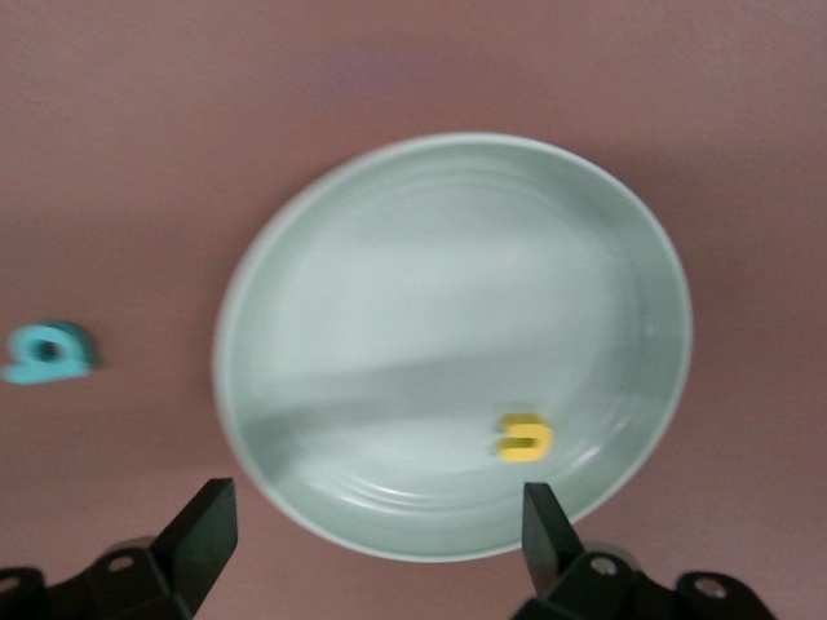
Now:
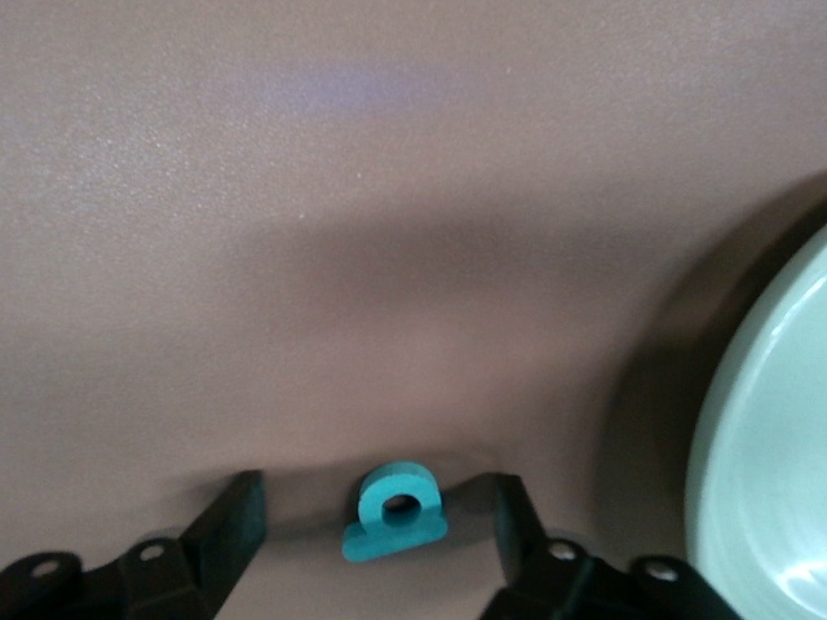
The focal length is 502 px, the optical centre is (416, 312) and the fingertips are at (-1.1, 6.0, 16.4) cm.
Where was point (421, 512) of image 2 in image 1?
[67, 356]
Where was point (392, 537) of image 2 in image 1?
[43, 370]
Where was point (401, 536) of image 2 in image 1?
[51, 370]
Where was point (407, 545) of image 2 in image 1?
[57, 377]
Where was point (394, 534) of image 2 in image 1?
[44, 367]
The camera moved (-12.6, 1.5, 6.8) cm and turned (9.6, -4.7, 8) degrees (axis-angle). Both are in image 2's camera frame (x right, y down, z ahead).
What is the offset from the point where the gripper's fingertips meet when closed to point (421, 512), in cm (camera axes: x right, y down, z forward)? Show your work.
Same point in image 1: (67, 356)
Lens distortion: small
Corrected for the turn = (67, 356) rotated by (-9.6, 4.7, -8) degrees = (129, 483)
Parallax in x = 129 - 421 = -292 px
Pixels from centre = 129 - 416 = -287 px
Depth = (focal length × move right - pixels from centre × move ahead) / parallax = (502 × (-12.6) - (-287) × 6.8) / (-292) = (-6325.2 - (-1951.6)) / (-292) = -4373.6 / (-292) = 15.0 cm
Right of the camera = (x - centre x) × depth / focal length = (421 - 416) × 15.0 / 502 = 0.1 cm
Down from the camera = (y - centre y) × depth / focal length = (512 - 312) × 15.0 / 502 = 6.0 cm
From the fingertips = (right, down, depth) - fingertips = (0.1, 6.0, 15.0) - (-1.1, 6.0, 16.4) = (1.2, 0.0, -1.4) cm
Is that point where the fingertips would close? yes
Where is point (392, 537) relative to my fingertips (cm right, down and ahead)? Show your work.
Same point in image 1: (43, 370)
Lens distortion: small
Corrected for the turn = (43, 370) rotated by (-9.6, 4.7, -8) degrees = (107, 501)
Parallax in x = 107 - 392 = -285 px
Pixels from centre = 107 - 416 = -309 px
Depth = (focal length × move right - pixels from centre × move ahead) / parallax = (502 × (-12.6) - (-309) × 6.8) / (-285) = (-6325.2 - (-2101.2)) / (-285) = -4224 / (-285) = 14.8 cm
Right of the camera = (x - centre x) × depth / focal length = (392 - 416) × 14.8 / 502 = -0.7 cm
Down from the camera = (y - centre y) × depth / focal length = (537 - 312) × 14.8 / 502 = 6.6 cm
From the fingertips = (right, down, depth) - fingertips = (-0.7, 6.6, 14.8) - (-1.1, 6.0, 16.4) = (0.4, 0.6, -1.6) cm
Is that point where the fingertips would close? yes
